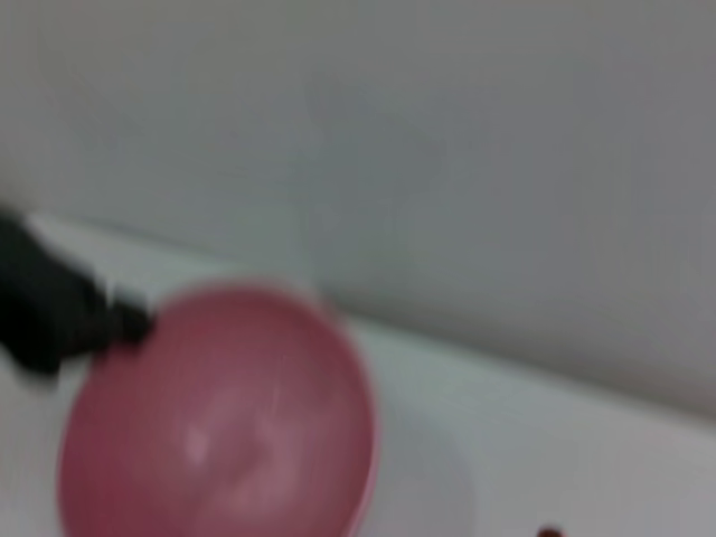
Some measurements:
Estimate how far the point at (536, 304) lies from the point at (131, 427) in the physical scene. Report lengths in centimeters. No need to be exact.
approx. 26 cm
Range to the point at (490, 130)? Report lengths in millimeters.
approx. 380 mm
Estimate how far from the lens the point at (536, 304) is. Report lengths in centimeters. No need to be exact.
approx. 44 cm
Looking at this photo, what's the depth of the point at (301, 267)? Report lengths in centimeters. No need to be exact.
approx. 54 cm
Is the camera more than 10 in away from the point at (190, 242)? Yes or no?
yes
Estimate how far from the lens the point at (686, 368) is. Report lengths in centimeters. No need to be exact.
approx. 40 cm
